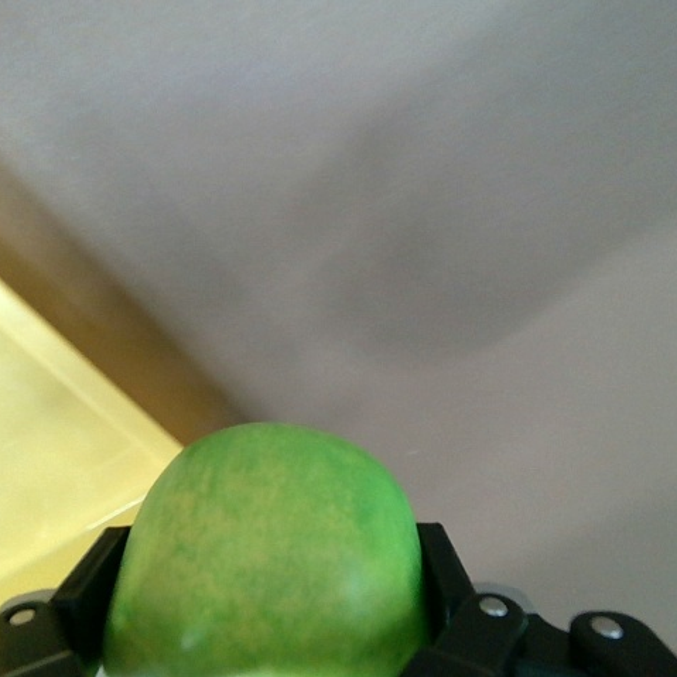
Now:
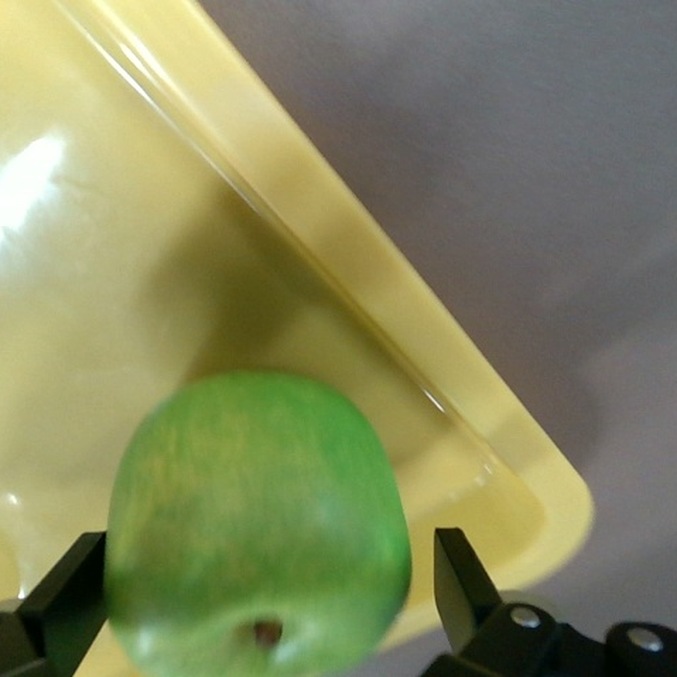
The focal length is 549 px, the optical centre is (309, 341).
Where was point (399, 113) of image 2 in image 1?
[63, 231]
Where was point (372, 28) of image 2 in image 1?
[36, 183]
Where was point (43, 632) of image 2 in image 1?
on the gripper
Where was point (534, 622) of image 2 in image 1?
on the gripper
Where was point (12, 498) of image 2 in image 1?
out of view
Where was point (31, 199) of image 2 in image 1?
out of view
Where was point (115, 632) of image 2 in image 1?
moved
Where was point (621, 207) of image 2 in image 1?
[223, 296]
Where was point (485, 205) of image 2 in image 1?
[132, 288]
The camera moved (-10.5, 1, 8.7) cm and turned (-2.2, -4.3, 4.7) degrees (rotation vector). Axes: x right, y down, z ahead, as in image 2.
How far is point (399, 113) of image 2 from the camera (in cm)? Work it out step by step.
In image 1: (63, 231)
Lens distortion: small
Corrected for the turn = (63, 231) rotated by (2.2, 4.3, -4.7) degrees = (101, 231)
Disparity in x = 101 - 399 = -298 px
Pixels from centre = 101 - 309 = -208 px
Depth = (focal length × move right - pixels from centre × move ahead) / disparity = (549 × (-10.5) - (-208) × 8.7) / (-298) = (-5764.5 - (-1809.6)) / (-298) = -3954.9 / (-298) = 13.3 cm
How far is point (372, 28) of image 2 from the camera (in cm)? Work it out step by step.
In image 1: (36, 183)
Lens distortion: small
Corrected for the turn = (36, 183) rotated by (2.2, 4.3, -4.7) degrees = (71, 187)
Disparity in x = 71 - 372 = -301 px
Pixels from centre = 71 - 309 = -238 px
Depth = (focal length × move right - pixels from centre × move ahead) / disparity = (549 × (-10.5) - (-238) × 8.7) / (-301) = (-5764.5 - (-2070.6)) / (-301) = -3693.9 / (-301) = 12.3 cm
